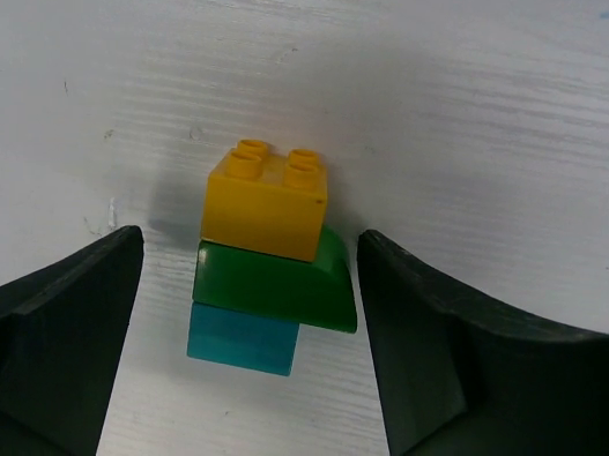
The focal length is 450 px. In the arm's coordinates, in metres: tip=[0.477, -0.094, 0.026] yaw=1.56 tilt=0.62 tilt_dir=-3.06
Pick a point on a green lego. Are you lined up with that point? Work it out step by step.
Green lego: at (236, 279)
Spot straight below the gripper: (246, 237)
Error right in the image ≈ 0.000 m
Error up in the image ≈ -0.002 m
Image right, in the arm's axes = (cos(yaw), sin(yaw)) = (cos(1.56), sin(1.56)) = (0.011, 1.000)
Image up, in the arm's axes = (-sin(yaw), cos(yaw)) = (-1.000, 0.011)
Move = error right × image right + error up × image up = 0.000 × (0.011, 1.000) + (-0.002) × (-1.000, 0.011) = (0.002, 0.000) m
New position = tip + move = (0.477, -0.094) + (0.002, 0.000) = (0.479, -0.094) m
Length of the move = √(0.002² + 0.000²) = 0.002 m
Lined up (within 0.02 m)? 0.002 < 0.02, so yes
